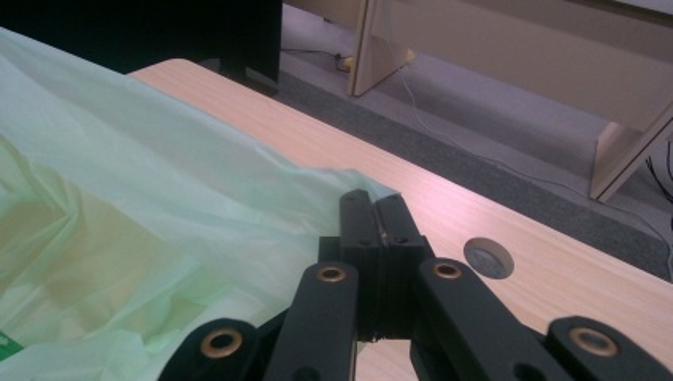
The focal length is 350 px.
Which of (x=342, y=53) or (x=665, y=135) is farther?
(x=342, y=53)

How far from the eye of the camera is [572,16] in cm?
116.7

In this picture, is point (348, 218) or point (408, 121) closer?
point (348, 218)

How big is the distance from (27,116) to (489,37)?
1.51 m

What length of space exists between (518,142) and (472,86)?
0.53m

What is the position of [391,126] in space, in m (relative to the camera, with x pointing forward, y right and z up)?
(1.654, 0.264, 0.309)

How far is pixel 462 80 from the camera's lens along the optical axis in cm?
208.5

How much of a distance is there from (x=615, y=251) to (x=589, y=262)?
3.828 feet

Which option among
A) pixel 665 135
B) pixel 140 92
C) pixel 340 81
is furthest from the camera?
pixel 340 81

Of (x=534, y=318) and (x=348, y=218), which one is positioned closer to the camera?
(x=348, y=218)

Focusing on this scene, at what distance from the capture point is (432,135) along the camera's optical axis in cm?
163.4

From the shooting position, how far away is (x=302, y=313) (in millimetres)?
58

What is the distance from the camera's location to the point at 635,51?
1.12 meters

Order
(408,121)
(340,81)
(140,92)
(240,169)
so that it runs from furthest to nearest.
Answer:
(340,81), (408,121), (140,92), (240,169)

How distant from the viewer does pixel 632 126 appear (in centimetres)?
124.8

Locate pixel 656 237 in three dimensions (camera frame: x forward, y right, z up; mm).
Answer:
(1308, 1222, -177)

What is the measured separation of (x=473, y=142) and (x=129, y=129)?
5.449ft

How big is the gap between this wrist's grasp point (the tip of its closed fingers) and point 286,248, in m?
0.05

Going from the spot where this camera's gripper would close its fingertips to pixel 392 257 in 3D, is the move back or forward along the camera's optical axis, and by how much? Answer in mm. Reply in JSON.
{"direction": "back", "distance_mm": 34}

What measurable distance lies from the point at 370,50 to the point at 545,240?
1525 millimetres

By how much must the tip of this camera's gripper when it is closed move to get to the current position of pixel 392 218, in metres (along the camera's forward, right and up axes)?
(-0.020, 0.006, -0.001)

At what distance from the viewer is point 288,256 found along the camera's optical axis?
0.14 meters

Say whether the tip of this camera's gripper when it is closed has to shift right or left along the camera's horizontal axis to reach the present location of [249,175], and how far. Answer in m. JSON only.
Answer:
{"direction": "left", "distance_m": 0.046}

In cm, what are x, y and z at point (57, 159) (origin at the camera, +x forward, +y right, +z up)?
(17.3, -14.1, 1.6)

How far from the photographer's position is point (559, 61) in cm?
126.1

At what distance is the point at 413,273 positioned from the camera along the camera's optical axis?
79 mm

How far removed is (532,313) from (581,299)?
5.8 cm
